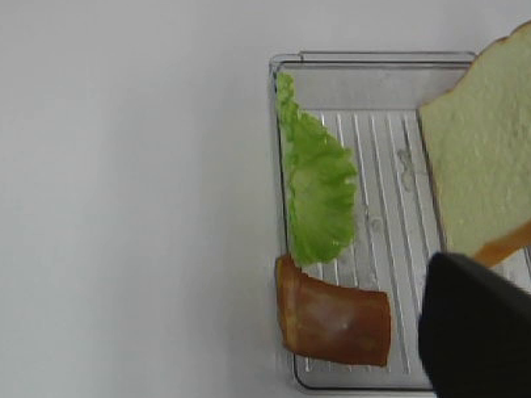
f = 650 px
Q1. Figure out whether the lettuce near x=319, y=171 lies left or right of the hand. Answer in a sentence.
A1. Relative to my fingers, the lettuce near x=319, y=171 is on my right.

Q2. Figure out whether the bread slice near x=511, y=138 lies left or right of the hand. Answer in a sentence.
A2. Relative to my fingers, the bread slice near x=511, y=138 is on my right.

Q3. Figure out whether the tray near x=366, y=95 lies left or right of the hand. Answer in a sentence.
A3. Relative to my fingers, the tray near x=366, y=95 is on my right.

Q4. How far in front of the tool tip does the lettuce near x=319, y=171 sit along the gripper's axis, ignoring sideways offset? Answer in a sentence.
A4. Along the gripper's pointing direction, the lettuce near x=319, y=171 lies ahead of the fingertips by 27.0 centimeters.

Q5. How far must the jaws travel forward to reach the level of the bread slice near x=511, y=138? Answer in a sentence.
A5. Ignoring sideways offset, the bread slice near x=511, y=138 is ahead of the fingertips along the tool axis by 20.8 centimeters.

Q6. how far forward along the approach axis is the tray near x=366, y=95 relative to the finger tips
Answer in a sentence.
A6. Projected onto the approach axis, the distance from the fingertips to the tray near x=366, y=95 comes to 30.8 centimeters.

